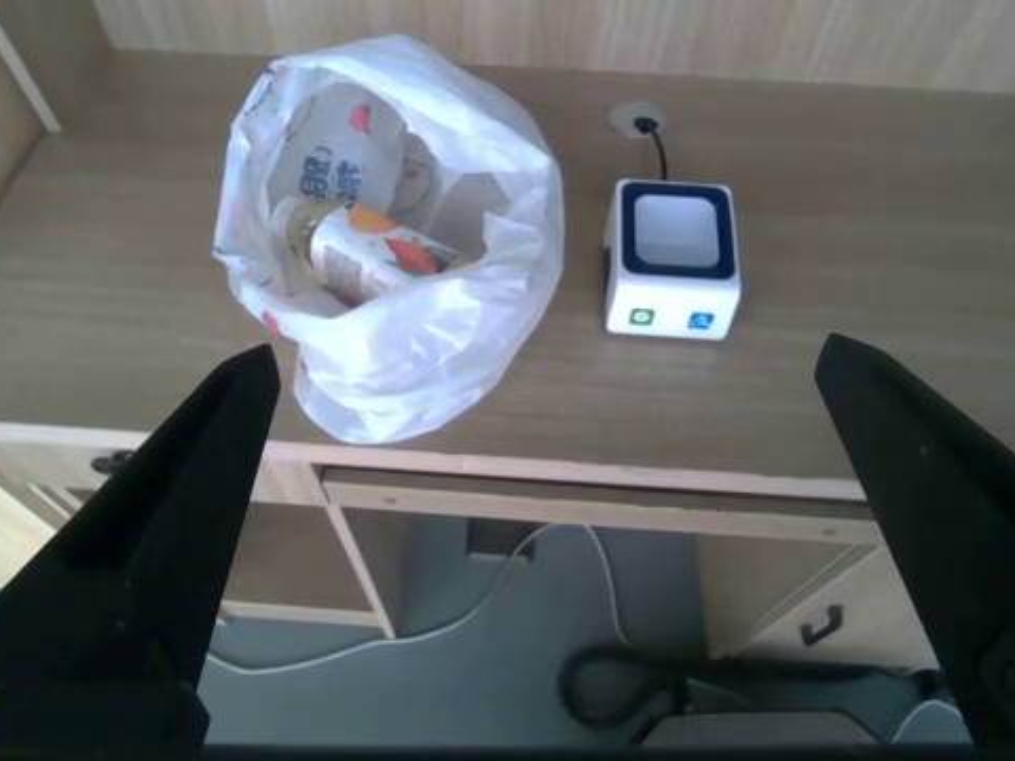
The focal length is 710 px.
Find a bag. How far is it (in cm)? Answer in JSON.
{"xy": [368, 125], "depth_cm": 60.7}
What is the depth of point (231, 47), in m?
0.757
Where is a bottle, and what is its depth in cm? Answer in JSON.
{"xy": [360, 252], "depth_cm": 52.3}
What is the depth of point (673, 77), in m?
0.748
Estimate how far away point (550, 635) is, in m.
1.120
